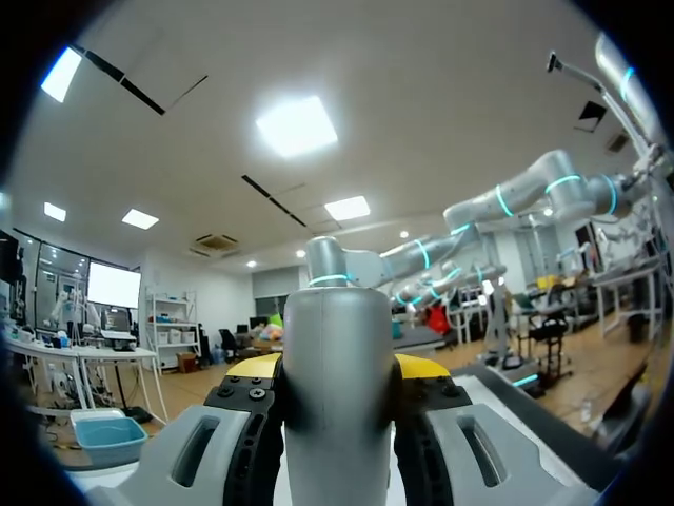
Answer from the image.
**Question:** Taking depth into account, what's the distance between the spot at column 177, row 364 and the probe located at column 337, row 422 in metres? No need to be exact.
**Answer:** 4.9 meters

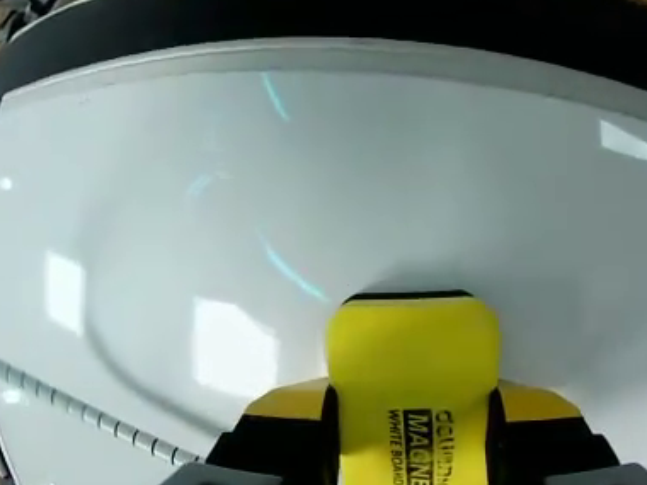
**Question:** Taking depth into account, what's the distance between the spot at column 317, row 74 and the block-shaped whiteboard eraser located at column 407, row 344 in metres? No need to be exact.
**Answer:** 0.1 meters

